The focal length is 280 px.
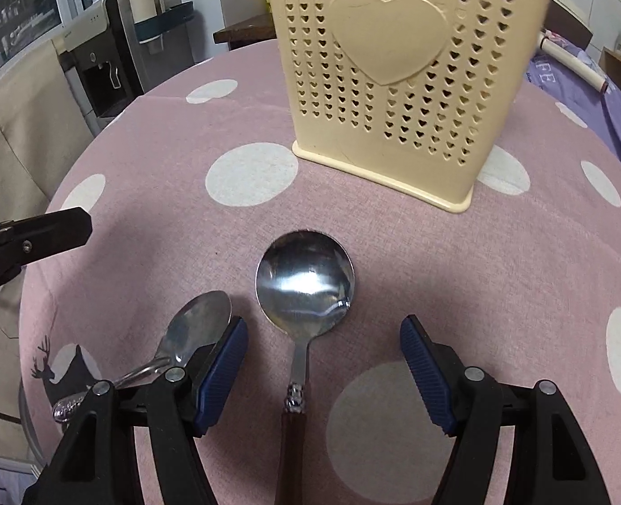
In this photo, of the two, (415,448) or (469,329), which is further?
(469,329)

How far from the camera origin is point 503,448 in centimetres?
8.1

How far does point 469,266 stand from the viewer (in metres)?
0.137

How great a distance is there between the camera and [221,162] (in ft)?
0.656

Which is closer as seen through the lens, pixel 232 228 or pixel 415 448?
pixel 415 448

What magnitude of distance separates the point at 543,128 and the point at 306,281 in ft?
1.125

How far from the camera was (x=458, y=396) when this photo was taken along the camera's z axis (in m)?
0.065

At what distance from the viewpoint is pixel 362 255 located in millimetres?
146

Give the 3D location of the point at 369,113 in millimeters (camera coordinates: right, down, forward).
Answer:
(32, -77, 137)

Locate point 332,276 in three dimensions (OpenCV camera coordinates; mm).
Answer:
(9, 11, 119)

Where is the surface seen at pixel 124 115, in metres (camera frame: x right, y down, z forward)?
(-0.275, -0.196, 0.296)

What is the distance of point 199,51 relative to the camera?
2.272 feet

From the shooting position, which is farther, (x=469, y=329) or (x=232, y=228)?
(x=232, y=228)

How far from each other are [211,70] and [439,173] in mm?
377

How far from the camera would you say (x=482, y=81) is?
87mm

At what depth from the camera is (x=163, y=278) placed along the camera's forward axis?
0.147 metres

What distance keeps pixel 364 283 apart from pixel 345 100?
10.3 centimetres

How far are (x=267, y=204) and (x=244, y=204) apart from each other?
1.5 cm

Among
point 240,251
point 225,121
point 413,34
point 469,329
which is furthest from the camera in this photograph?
point 225,121

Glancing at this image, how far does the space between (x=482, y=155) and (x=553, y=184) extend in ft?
0.444

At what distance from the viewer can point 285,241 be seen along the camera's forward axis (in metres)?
0.127

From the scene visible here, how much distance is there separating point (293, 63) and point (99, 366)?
8.34 inches

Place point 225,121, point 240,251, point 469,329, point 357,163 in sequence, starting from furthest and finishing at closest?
point 225,121
point 357,163
point 240,251
point 469,329
